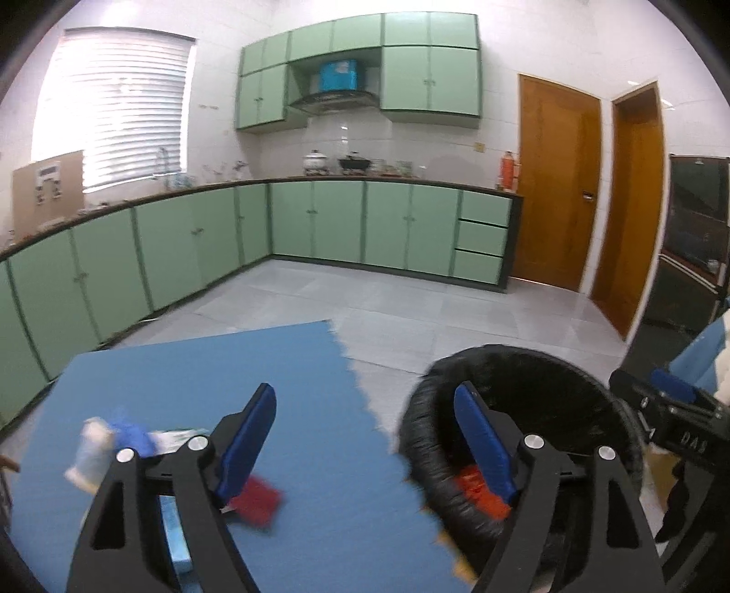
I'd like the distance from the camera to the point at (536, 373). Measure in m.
I'd estimate 0.40 meters.

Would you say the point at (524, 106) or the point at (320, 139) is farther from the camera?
The point at (320, 139), I'd say.

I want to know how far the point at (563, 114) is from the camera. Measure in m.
About 1.58 meters from the camera.

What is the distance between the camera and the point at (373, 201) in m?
2.03 meters, roughly.

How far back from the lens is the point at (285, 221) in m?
About 2.35 meters from the camera.

